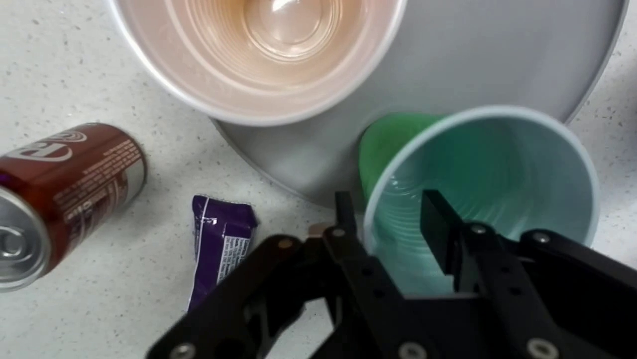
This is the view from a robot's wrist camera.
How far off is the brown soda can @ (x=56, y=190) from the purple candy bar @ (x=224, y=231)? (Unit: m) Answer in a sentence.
I'd say 0.106 m.
